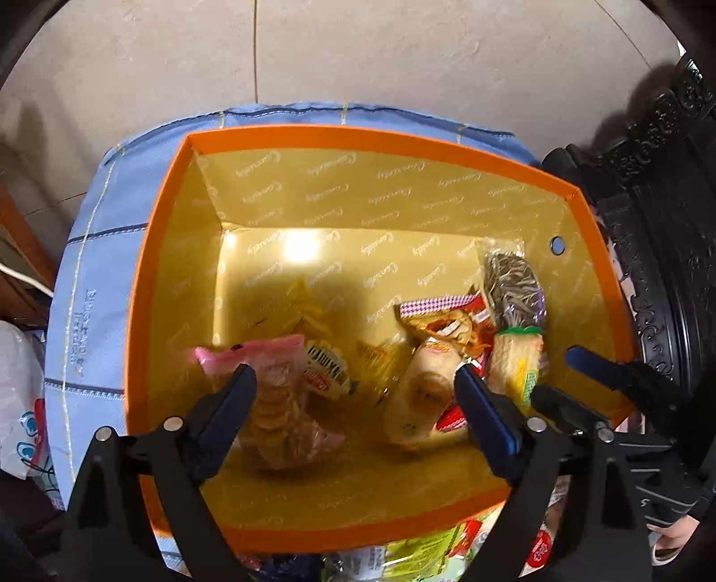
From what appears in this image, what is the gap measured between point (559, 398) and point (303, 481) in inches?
6.56

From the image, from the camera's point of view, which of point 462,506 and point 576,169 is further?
point 576,169

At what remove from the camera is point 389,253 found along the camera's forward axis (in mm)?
255

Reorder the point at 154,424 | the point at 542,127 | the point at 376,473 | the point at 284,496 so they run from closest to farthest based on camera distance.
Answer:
the point at 154,424, the point at 284,496, the point at 376,473, the point at 542,127

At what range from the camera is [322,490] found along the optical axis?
0.452ft

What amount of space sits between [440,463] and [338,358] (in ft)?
0.372

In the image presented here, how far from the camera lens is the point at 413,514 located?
0.100 meters

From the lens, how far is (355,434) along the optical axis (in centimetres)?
19.9

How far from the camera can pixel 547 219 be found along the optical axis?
233 mm

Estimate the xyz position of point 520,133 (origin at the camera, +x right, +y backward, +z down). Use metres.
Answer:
(0.247, -0.301, -0.242)

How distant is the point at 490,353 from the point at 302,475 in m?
0.175

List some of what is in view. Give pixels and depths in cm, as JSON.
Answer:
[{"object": "orange box", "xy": [148, 286], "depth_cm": 10.5}, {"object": "yellow packet", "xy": [325, 370], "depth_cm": 16.6}]

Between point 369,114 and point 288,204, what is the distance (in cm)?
18.1

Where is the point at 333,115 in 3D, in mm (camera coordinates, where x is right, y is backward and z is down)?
(-26, -284, -220)

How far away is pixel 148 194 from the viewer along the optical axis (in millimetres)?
228

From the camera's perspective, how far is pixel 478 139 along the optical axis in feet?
1.027

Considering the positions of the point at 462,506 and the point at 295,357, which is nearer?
the point at 462,506

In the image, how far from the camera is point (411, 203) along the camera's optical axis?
0.225 meters
